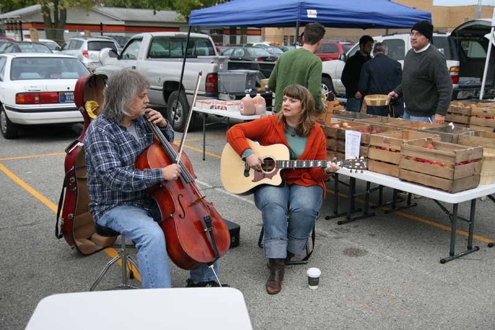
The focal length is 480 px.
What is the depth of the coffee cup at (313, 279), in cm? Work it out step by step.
Opposite edges: (313, 267), (313, 289)
True span ≈ 17.0 cm
Span in pixels = 289 - 267 = 22 px
Depth = focal length · true span / span in pixels = 480 · 17.0 / 22 = 370.9 cm
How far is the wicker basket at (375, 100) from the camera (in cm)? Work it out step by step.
Opposite edges: (363, 100), (390, 100)
True span ≈ 33.1 cm
Span in pixels = 390 - 363 = 27 px
Depth = focal length · true span / span in pixels = 480 · 33.1 / 27 = 588.4 cm
